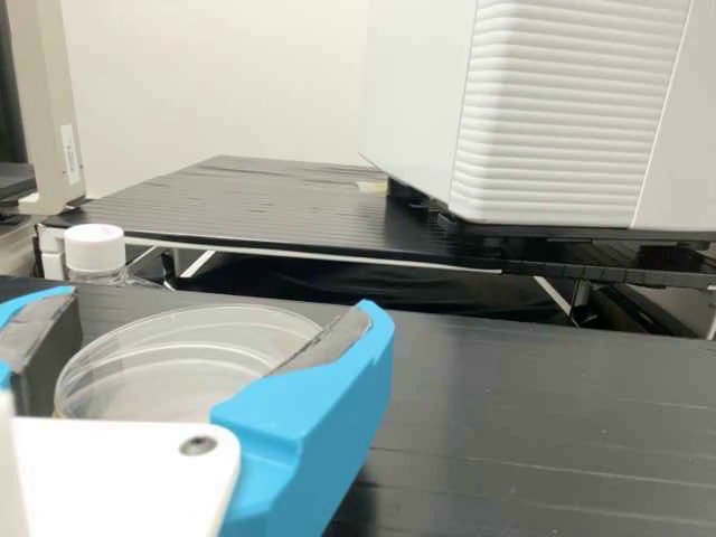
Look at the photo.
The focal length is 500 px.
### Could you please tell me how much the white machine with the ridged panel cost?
I'm sorry, but I can't tell its price from the photo.

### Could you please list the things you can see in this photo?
Gripper, clear dish, white-capped bottle, black surfaces, white machine

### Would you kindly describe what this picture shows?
A blue and white gripper is positioned around a clear round dish on a black surface, with a white-capped bottle and a large white machine with a ridged panel behind it.

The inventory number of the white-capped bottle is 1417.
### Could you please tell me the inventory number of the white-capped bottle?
It is 1417.

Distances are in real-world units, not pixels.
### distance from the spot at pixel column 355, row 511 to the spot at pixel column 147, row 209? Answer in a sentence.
Taking depth into account, the spot at pixel column 355, row 511 and the spot at pixel column 147, row 209 are 44.3 cm apart.

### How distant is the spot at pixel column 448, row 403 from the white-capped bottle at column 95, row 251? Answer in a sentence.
distance from the white-capped bottle at column 95, row 251 to the spot at pixel column 448, row 403 is roughly 28.6 cm

